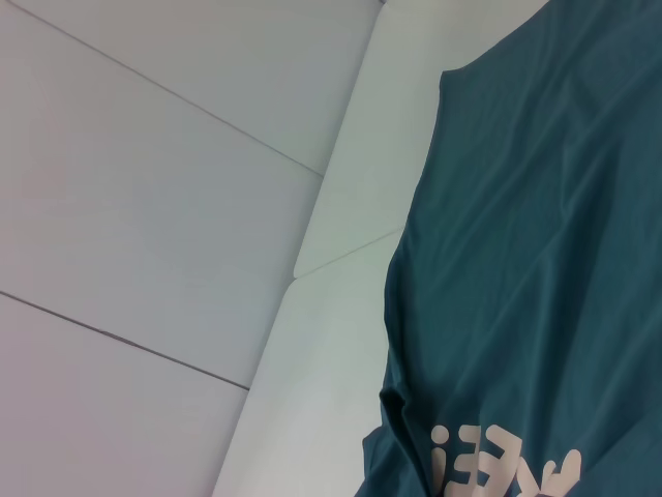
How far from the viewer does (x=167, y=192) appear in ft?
3.27

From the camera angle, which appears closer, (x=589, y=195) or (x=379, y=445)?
(x=589, y=195)

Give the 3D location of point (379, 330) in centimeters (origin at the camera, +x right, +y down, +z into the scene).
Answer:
(4.5, 8.5, 67.1)

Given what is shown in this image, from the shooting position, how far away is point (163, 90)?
1.03 metres

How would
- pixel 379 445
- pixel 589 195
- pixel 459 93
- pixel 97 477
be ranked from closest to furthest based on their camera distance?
1. pixel 589 195
2. pixel 379 445
3. pixel 459 93
4. pixel 97 477

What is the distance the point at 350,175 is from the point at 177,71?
1.119 feet

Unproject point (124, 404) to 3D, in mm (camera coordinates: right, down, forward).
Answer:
(-303, 218, 902)

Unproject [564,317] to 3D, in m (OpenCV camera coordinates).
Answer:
(0.152, 0.044, 0.421)

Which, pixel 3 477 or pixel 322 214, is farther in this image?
pixel 322 214

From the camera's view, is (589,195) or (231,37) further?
(231,37)

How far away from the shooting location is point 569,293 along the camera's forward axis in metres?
0.42

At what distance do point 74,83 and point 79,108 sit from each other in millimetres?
39

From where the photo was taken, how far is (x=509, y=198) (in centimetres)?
55.1

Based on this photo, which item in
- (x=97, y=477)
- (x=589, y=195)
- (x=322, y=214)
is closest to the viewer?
(x=589, y=195)

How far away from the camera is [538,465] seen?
1.280 ft

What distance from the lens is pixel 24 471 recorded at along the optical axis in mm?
829

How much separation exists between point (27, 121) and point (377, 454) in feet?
2.34

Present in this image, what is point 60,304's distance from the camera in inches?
34.99

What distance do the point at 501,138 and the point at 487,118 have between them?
0.169ft

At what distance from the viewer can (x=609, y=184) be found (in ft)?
1.46

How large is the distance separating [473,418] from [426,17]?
28.77 inches

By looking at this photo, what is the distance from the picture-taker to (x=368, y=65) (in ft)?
3.86

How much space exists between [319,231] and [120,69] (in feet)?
1.33
